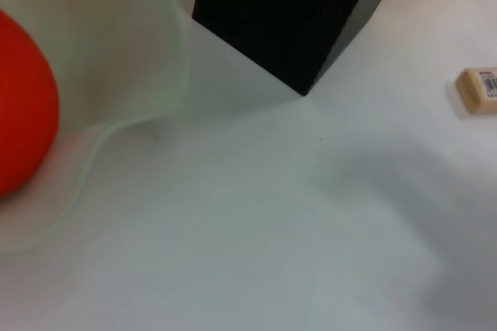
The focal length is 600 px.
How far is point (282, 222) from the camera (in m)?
0.259
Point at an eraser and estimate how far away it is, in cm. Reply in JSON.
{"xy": [493, 90], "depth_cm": 30.2}
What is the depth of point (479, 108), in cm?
30.2
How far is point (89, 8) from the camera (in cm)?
27.0
